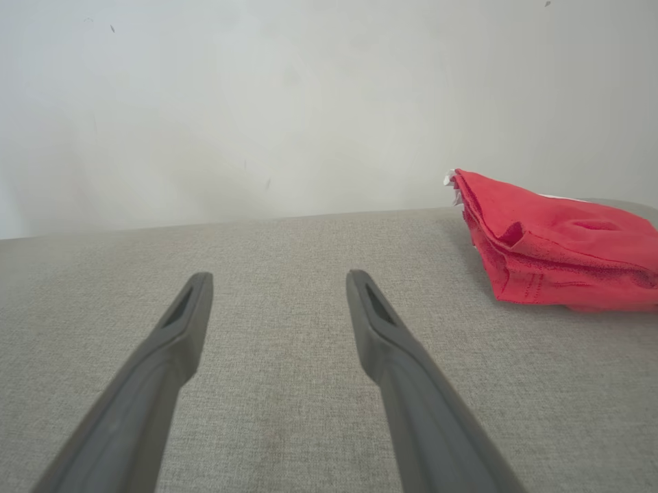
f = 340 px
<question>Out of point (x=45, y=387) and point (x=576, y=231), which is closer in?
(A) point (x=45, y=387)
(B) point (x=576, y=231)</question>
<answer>(A)</answer>
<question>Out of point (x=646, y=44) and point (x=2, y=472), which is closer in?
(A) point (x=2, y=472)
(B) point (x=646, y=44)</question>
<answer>(A)</answer>
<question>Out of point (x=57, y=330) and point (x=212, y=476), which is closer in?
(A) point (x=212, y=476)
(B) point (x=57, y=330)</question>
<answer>(A)</answer>
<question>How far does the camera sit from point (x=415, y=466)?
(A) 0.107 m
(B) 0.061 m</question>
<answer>(B)</answer>
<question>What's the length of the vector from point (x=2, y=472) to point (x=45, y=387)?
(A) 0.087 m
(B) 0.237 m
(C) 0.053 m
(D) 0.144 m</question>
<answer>(C)</answer>
